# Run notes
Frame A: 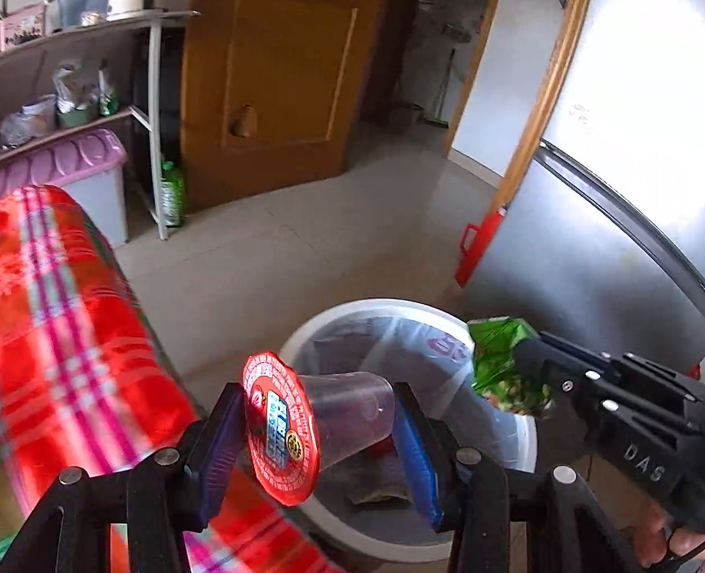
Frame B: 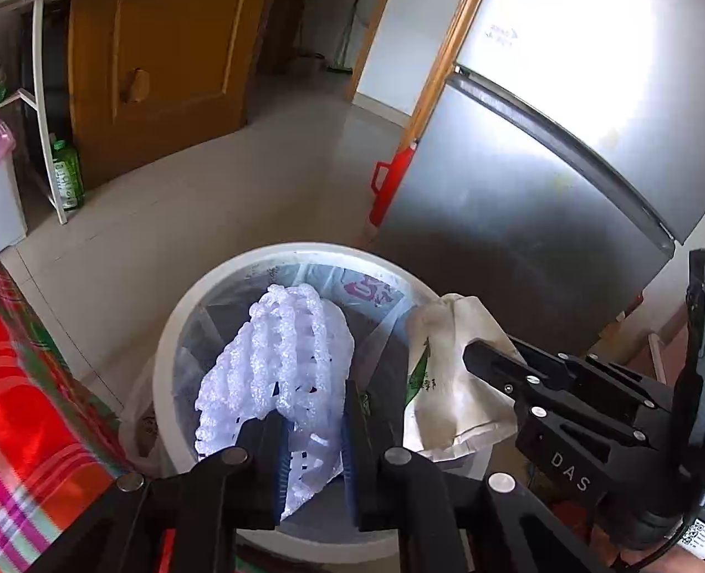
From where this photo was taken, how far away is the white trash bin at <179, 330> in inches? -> 7.8 inches
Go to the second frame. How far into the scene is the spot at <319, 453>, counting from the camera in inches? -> 4.2 inches
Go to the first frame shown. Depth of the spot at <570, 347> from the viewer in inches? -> 6.3 inches
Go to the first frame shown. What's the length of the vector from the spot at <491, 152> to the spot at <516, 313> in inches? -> 76.3 inches
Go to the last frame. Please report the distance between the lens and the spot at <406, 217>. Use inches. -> 25.0 inches
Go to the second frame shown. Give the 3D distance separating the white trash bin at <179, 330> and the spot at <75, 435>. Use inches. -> 3.9 inches
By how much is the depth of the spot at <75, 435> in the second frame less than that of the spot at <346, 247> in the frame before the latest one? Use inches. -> 43.7 inches
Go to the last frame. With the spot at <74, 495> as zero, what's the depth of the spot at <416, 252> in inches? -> 22.8 inches
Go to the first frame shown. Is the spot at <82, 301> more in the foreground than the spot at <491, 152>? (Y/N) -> Y
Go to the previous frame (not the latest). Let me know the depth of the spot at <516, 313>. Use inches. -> 24.5 inches
